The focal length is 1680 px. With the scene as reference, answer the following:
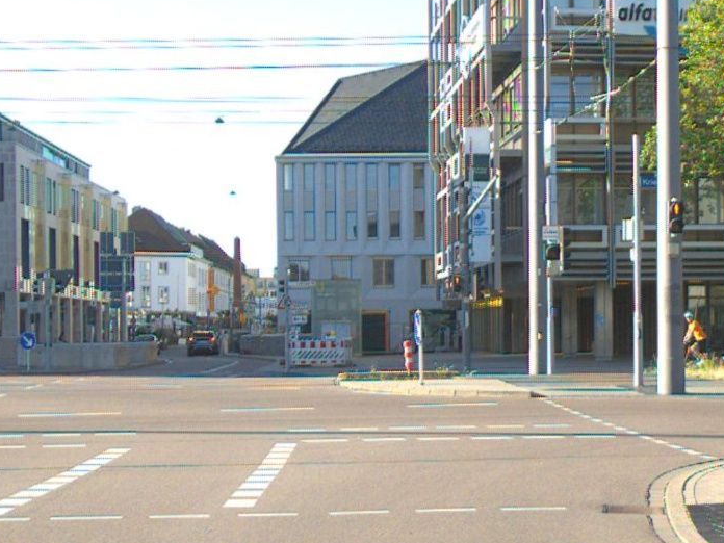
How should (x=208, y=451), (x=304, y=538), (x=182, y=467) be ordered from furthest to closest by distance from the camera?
(x=208, y=451) → (x=182, y=467) → (x=304, y=538)

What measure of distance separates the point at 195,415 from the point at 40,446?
5.57m

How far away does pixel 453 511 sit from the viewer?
42.9ft

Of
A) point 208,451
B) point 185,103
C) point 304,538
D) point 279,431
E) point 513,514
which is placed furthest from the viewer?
point 185,103

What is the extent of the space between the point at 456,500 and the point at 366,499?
756 mm

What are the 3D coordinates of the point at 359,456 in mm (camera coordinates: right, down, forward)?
(-32, 1924, 18387)

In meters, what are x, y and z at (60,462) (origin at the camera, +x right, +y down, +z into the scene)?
(-3.16, 1.92, 17.88)

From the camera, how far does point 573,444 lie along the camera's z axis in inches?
766

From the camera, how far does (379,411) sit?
2565cm

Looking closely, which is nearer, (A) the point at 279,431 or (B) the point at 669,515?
(B) the point at 669,515

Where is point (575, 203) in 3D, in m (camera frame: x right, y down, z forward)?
(8.53, -2.58, 66.60)

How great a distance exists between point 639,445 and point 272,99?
16597mm

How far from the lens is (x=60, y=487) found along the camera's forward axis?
15155mm

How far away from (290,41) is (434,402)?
31.8 ft

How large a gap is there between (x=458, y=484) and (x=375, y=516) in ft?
7.46

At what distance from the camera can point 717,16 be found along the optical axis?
58.8 meters

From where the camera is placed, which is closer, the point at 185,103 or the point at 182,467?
the point at 182,467

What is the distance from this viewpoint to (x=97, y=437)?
21196 mm

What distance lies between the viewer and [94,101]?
3434 cm

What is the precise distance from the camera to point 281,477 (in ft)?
51.7

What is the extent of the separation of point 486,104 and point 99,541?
5667cm

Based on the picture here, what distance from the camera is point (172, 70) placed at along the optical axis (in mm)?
37035
